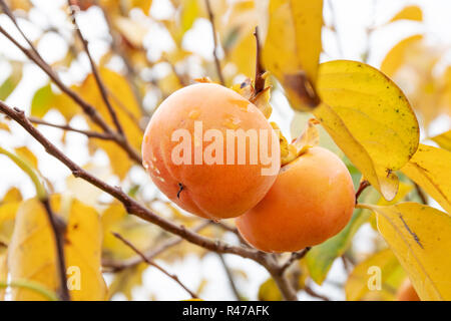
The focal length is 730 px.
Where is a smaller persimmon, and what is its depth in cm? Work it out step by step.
Location: (302, 205)
Opposite edges: (251, 244), (347, 169)
Size in pixels = √((347 - 251)² + (244 - 169)²) = 122 px
True size ≈ 6.7 cm
Depth = focal length · true size / size in pixels = 730 · 6.7 / 122 = 40.1 cm
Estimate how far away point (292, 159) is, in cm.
42.2
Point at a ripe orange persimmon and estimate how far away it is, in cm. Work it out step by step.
Location: (208, 152)
Opposite edges: (160, 105), (262, 198)
Size in pixels = √((262 - 160)² + (198 - 105)²) = 138 px
True size ≈ 6.9 cm
Depth = focal length · true size / size in pixels = 730 · 6.9 / 138 = 36.5 cm
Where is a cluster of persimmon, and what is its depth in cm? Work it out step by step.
Location: (247, 184)
Opposite edges: (152, 119), (343, 226)
Size in pixels = √((343 - 152)² + (226 - 119)²) = 219 px
True size ≈ 11.3 cm
Depth = focal length · true size / size in pixels = 730 · 11.3 / 219 = 37.7 cm
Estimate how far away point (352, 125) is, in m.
0.39
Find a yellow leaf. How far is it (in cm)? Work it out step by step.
Location: (368, 120)
Opposite edges: (335, 61), (397, 190)
Size in pixels = √((397 - 335)² + (190 - 61)²) = 143 px
True size ≈ 7.7 cm
Depth = focal length · true size / size in pixels = 730 · 7.7 / 143 = 39.3 cm
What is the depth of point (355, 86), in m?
0.39
